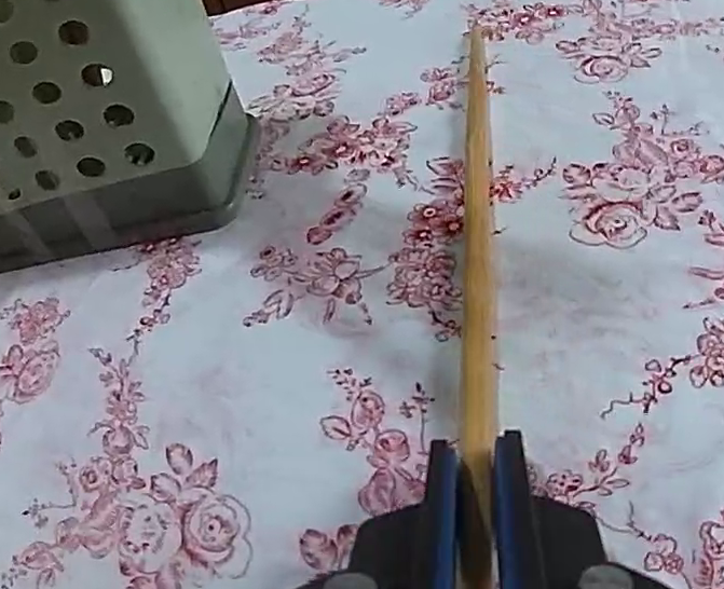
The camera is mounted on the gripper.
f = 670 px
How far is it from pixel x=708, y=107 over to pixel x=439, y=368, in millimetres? My estimate is 128 mm.
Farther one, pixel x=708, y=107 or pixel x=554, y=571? Pixel x=708, y=107, I'd say.
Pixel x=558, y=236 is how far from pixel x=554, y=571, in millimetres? roughly 106 mm
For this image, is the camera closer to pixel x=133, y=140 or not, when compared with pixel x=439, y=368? no
